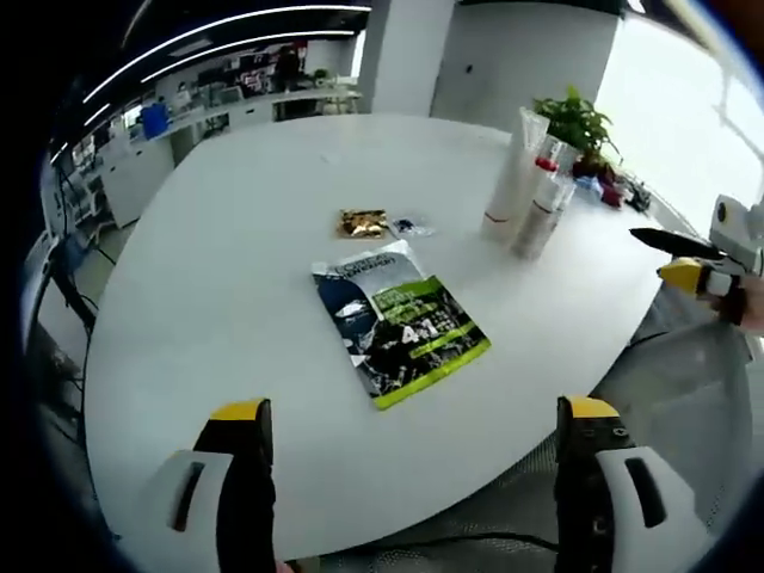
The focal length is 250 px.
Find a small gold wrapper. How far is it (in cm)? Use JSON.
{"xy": [356, 223], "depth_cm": 31.8}
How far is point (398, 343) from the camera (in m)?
0.213
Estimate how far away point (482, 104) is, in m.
2.282
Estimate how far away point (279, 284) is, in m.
0.235
